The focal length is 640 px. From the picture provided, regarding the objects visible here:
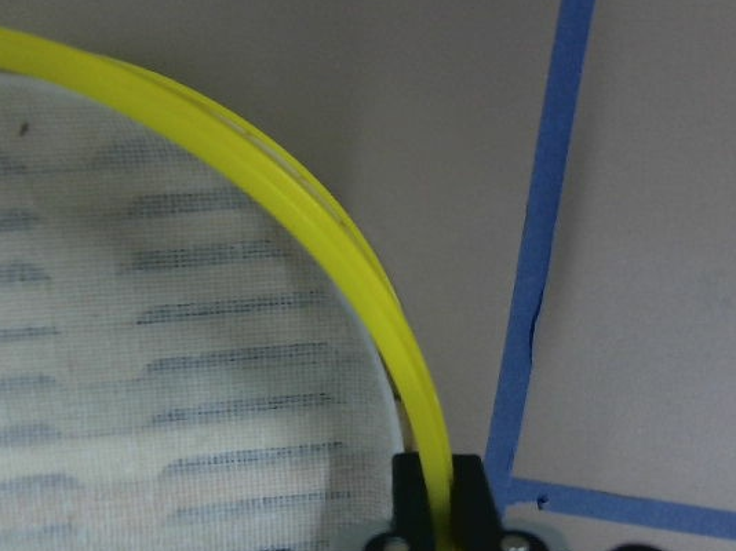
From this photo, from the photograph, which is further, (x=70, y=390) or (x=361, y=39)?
(x=361, y=39)

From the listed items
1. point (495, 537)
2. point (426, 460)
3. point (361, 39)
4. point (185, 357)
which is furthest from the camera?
point (361, 39)

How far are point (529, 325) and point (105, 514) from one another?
0.436 ft

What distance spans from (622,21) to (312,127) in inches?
3.88

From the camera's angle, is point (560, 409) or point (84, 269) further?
point (560, 409)

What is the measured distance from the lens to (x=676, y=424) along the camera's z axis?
204 mm

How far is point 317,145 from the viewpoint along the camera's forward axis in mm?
196

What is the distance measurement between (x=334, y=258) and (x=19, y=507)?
0.372 feet

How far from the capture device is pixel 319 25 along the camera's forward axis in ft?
0.624

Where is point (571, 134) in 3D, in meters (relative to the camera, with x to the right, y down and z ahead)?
(0.062, -0.043, 0.192)

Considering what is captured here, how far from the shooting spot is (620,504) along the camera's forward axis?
209 mm

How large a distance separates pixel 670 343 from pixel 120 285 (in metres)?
0.164

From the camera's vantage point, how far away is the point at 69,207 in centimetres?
15.7

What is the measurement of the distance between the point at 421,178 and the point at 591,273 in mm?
62

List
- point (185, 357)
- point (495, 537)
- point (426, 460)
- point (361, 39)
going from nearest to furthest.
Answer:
point (495, 537)
point (426, 460)
point (185, 357)
point (361, 39)

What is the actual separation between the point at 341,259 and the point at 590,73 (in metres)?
0.109

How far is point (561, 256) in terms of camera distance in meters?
0.198

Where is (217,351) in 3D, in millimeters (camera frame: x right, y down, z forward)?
(-39, 20, 168)

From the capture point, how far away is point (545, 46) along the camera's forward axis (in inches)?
7.39

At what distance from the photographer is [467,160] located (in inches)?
7.65

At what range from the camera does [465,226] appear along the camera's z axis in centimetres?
19.7

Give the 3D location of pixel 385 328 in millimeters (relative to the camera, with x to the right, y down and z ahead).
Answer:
(4, 11, 135)
